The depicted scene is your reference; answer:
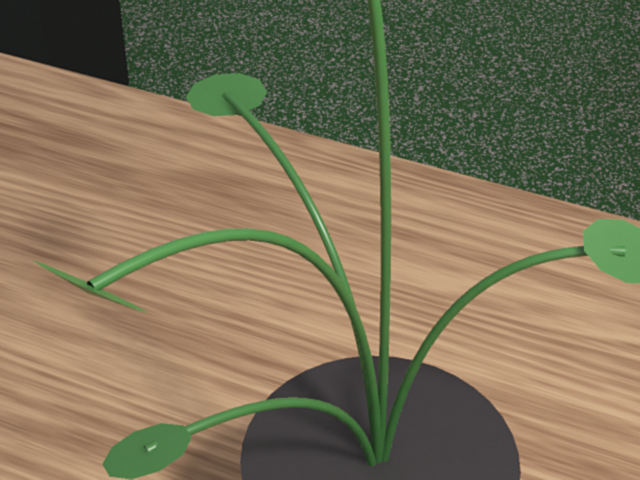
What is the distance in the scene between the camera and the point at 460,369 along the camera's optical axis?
72.2cm

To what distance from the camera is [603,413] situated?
27.44 inches

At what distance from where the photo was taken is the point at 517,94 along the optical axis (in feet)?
6.593

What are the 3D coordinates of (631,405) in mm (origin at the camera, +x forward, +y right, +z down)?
(702, 183, 97)

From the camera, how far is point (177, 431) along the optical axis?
0.427 m

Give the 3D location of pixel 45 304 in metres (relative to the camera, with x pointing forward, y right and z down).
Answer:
(0.762, -0.175, 0.041)

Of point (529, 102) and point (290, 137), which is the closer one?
point (290, 137)

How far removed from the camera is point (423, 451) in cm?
53.4

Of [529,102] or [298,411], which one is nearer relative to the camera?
[298,411]

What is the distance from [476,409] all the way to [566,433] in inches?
6.03

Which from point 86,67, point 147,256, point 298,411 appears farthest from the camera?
point 86,67

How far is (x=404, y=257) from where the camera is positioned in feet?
2.617

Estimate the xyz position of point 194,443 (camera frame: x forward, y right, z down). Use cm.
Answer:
(67.8, -7.1, 11.5)

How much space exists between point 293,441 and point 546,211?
1.179 ft

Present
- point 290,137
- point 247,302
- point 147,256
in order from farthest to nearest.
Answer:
point 290,137
point 247,302
point 147,256

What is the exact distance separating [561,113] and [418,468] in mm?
1516

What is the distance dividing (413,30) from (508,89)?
239 mm

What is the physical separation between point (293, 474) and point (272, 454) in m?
0.015

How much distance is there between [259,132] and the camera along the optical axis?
505mm

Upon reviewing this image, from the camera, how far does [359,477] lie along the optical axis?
52.3cm

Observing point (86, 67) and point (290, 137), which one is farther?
point (86, 67)

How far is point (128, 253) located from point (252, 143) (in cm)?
14.6

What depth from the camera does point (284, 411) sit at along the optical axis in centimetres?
55.1
